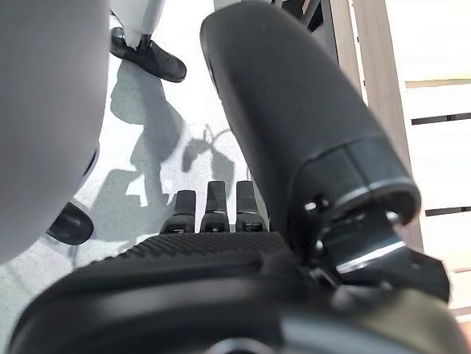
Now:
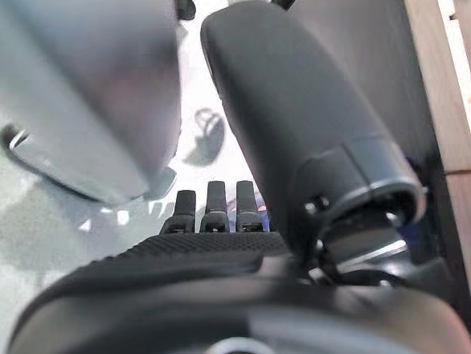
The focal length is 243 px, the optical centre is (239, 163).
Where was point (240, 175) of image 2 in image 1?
hidden
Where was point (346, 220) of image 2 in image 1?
on the gripper
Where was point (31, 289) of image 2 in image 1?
[14, 317]
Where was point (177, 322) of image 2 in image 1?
on the gripper
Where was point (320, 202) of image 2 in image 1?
on the gripper
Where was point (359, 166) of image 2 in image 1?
on the gripper
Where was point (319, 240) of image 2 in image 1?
on the gripper
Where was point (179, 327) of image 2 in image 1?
on the gripper
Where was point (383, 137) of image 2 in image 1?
on the gripper
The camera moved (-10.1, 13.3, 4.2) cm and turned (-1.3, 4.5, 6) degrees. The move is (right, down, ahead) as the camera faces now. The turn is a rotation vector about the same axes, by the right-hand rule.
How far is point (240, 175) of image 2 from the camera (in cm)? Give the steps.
In image 1: hidden, so can't triangulate
Depth ≈ 60.0 cm
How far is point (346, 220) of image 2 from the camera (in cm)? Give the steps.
In image 1: it moves with the camera, so can't triangulate
Depth ≈ 5.9 cm
